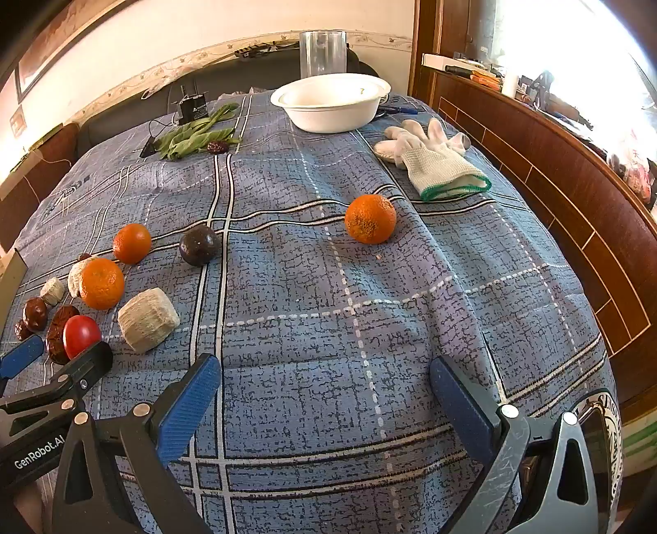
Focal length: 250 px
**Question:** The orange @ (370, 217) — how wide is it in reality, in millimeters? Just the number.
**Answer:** 29

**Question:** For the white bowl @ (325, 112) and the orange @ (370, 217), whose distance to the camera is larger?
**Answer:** white bowl

